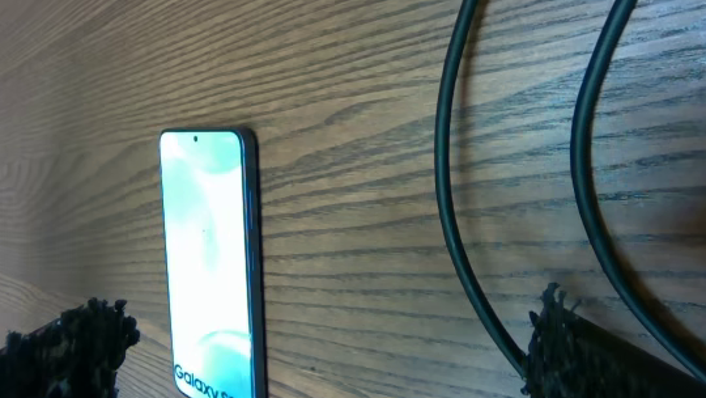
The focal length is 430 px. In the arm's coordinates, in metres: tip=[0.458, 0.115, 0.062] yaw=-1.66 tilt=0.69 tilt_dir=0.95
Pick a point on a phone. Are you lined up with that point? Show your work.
Phone: at (211, 262)
Going straight down, the gripper lands at: (447, 251)
Offset right in the picture ≈ -0.124 m
Offset up in the picture ≈ -0.026 m
Picture right, in the arm's axes = (cos(yaw), sin(yaw)) = (cos(-1.66), sin(-1.66)) = (-0.089, -0.996)
Picture up, in the arm's axes = (-sin(yaw), cos(yaw)) = (0.996, -0.089)
Move = offset right · picture right + offset up · picture up = -0.124 · (-0.089, -0.996) + (-0.026) · (0.996, -0.089) = (-0.015, 0.126) m
Target = tip + move = (0.458, 0.115) + (-0.015, 0.126) = (0.443, 0.241) m
Distance to move = √((-0.015)² + 0.126²) = 0.127 m
Lined up (within 0.02 m)? 0.127 ≥ 0.02, so no
